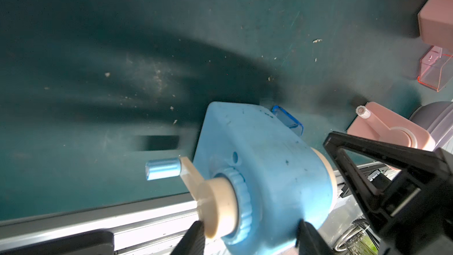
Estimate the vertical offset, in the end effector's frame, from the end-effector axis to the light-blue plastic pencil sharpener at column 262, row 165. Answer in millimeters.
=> The gripper's vertical error to the light-blue plastic pencil sharpener at column 262, row 165, expressed in its own frame, is 34 millimeters up.
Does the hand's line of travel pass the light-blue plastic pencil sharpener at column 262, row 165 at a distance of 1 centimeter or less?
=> No
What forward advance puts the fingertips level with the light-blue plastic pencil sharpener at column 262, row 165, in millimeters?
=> The light-blue plastic pencil sharpener at column 262, row 165 is 7 millimeters ahead.
